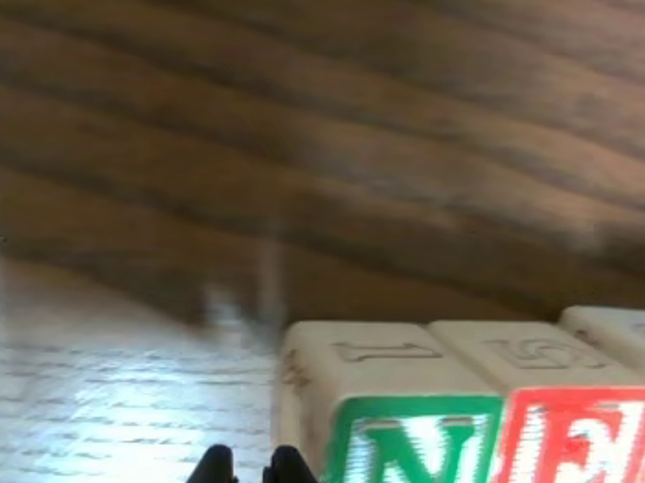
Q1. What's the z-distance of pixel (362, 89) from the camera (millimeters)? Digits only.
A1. 110

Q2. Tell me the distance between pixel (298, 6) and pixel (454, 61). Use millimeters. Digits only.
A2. 31

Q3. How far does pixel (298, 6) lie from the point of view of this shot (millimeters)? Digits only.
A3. 103

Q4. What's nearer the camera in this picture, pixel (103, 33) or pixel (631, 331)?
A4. pixel (103, 33)

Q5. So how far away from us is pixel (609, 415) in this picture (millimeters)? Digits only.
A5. 106

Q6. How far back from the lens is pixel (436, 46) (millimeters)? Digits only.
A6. 113

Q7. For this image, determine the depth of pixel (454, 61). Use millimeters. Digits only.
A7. 114

